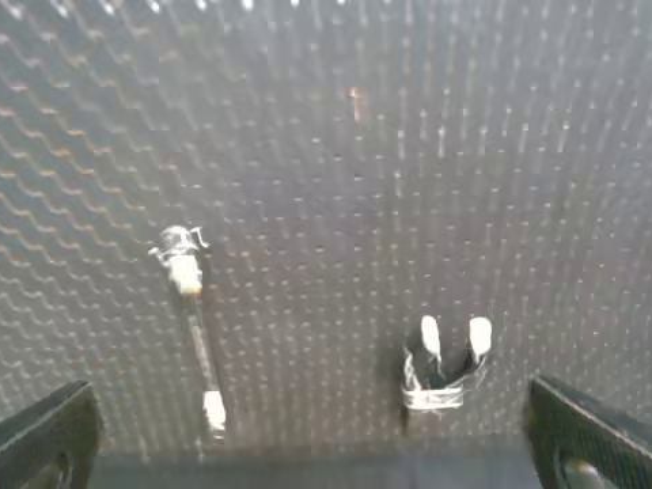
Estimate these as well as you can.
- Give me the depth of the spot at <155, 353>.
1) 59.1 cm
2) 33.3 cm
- 2)
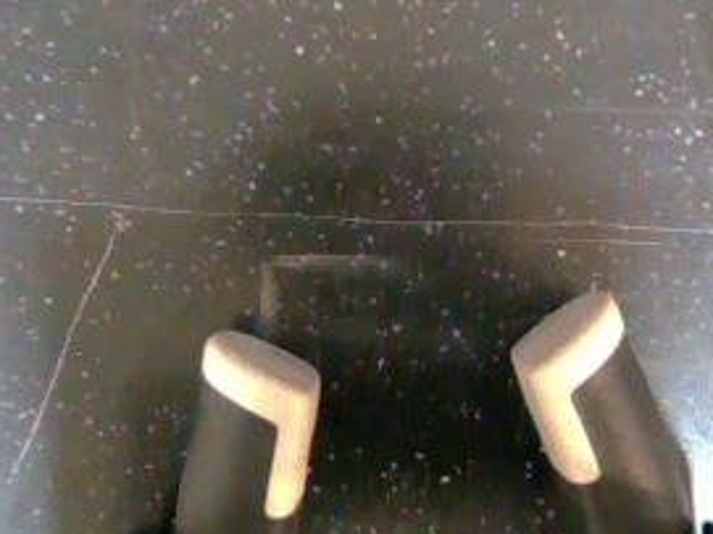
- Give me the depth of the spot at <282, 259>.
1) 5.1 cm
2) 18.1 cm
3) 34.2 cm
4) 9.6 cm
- 4)
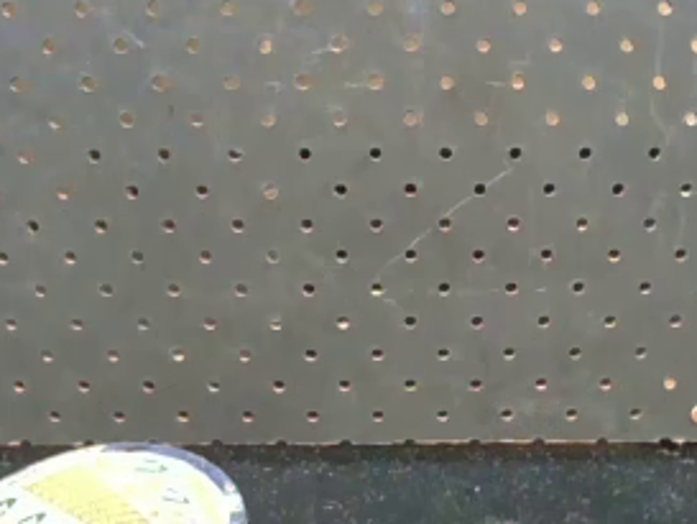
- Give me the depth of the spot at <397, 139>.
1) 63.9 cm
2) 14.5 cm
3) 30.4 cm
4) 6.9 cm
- 3)
